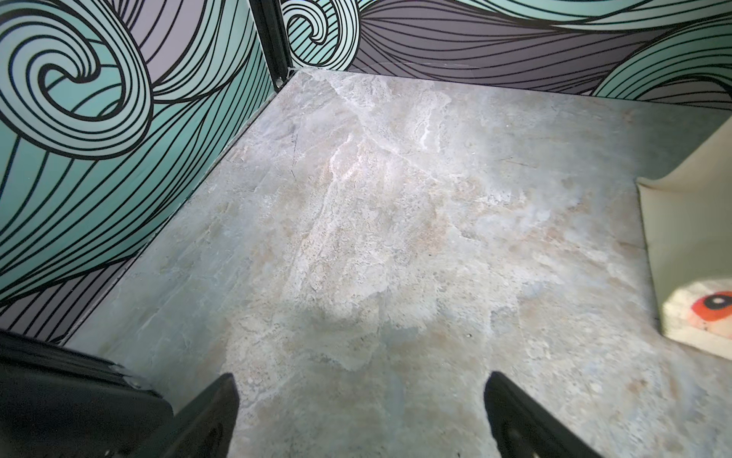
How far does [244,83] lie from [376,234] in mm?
302

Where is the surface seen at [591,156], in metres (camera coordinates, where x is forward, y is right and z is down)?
(0.249, 0.225, -0.071)

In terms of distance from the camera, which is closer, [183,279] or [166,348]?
[166,348]

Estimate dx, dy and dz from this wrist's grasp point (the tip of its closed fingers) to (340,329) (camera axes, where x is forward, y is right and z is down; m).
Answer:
(0.075, -0.014, 0.009)

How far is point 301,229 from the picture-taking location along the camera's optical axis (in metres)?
0.219

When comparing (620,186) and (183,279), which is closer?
(183,279)

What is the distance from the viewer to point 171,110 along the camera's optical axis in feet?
0.891

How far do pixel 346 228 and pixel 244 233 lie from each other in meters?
0.088

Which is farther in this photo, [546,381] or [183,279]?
[183,279]

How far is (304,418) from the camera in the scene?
0.143 meters

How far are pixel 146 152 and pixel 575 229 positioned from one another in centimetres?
39.5

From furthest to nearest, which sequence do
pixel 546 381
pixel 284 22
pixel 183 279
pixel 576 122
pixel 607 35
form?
1. pixel 284 22
2. pixel 607 35
3. pixel 576 122
4. pixel 183 279
5. pixel 546 381

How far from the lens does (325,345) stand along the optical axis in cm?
16.4

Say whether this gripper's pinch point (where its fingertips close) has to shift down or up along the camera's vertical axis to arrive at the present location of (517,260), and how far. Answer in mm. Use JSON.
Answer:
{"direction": "up", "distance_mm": 32}

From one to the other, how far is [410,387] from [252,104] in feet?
1.298

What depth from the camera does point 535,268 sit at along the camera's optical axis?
187 millimetres

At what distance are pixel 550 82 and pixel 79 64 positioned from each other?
50.2cm

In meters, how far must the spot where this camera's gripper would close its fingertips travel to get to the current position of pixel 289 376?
0.081

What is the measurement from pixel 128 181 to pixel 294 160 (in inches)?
6.16

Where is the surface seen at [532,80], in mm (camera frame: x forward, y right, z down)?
(352, 235, -197)

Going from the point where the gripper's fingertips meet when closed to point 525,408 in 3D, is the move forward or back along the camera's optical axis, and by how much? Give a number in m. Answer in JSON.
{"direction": "back", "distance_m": 0.022}

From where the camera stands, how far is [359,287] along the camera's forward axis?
0.186 m

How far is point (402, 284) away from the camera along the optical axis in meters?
0.185

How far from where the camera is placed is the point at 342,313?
17.6cm

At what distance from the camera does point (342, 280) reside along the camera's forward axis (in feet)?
0.622

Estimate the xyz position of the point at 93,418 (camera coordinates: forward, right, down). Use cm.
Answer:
(8.9, -9.3, 6.0)

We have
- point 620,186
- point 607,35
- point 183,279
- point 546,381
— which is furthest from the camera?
point 607,35
